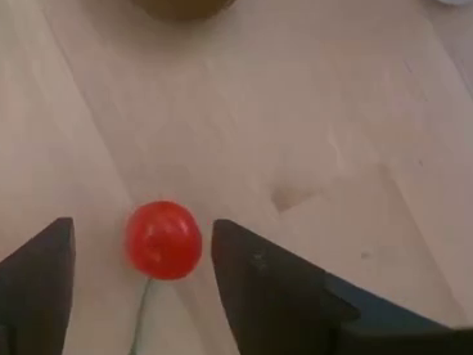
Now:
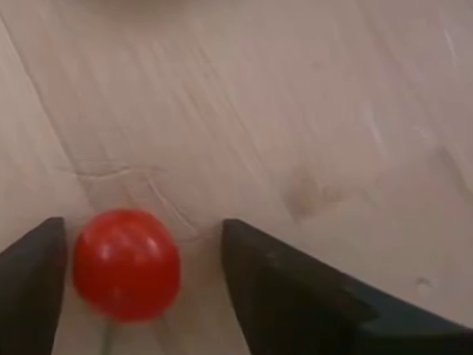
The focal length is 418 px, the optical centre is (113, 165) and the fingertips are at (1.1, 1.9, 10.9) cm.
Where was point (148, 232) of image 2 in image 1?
[179, 216]
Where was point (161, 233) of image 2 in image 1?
[188, 217]
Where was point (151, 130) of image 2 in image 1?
[175, 145]
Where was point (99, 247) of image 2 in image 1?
[145, 226]
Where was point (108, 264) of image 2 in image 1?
[152, 238]
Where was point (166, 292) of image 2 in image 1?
[191, 260]
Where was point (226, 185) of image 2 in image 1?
[230, 185]
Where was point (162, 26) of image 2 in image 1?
[186, 69]
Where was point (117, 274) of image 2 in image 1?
[159, 244]
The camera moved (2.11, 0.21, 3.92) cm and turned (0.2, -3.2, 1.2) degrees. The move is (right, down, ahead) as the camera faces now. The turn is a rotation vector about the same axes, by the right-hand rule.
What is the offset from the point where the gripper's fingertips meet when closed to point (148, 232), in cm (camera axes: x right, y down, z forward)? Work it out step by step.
In image 1: (179, 216)
Lens distortion: small
Corrected for the turn = (179, 216) rotated by (-0.2, 3.2, -1.2) degrees = (204, 216)
Parallax in x = 204 - 148 = 56 px
Pixels from centre = 204 - 113 = 91 px
Depth = (focal length · move right - pixels from centre · move ahead) / parallax = (418 · 2.11 - 91 · 3.92) / 56 = (881.98 - 356.72) / 56 = 525.26 / 56 = 9.4 cm
Right of the camera = (x - centre x) · depth / focal length = (148 - 113) · 9.4 / 418 = 0.8 cm
Down from the camera = (y - centre y) · depth / focal length = (232 - 165) · 9.4 / 418 = 1.5 cm
Offset = (right, down, depth) - fingertips = (0.8, 1.5, 9.4) - (1.1, 1.9, 10.9) = (-0.3, -0.4, -1.5) cm
Is that point where the fingertips would close? yes
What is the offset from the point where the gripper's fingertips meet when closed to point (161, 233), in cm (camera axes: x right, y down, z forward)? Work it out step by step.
In image 1: (188, 217)
Lens distortion: small
Corrected for the turn = (188, 217) rotated by (-0.2, 3.2, -1.2) degrees = (214, 217)
Parallax in x = 214 - 161 = 53 px
Pixels from centre = 214 - 113 = 101 px
Depth = (focal length · move right - pixels from centre · move ahead) / parallax = (418 · 2.11 - 101 · 3.92) / 53 = (881.98 - 395.92) / 53 = 486.06 / 53 = 9.2 cm
Right of the camera = (x - centre x) · depth / focal length = (161 - 113) · 9.2 / 418 = 1.1 cm
Down from the camera = (y - centre y) · depth / focal length = (233 - 165) · 9.2 / 418 = 1.5 cm
Offset = (right, down, depth) - fingertips = (1.1, 1.5, 9.2) - (1.1, 1.9, 10.9) = (0.0, -0.4, -1.7) cm
Is that point where the fingertips would close? yes
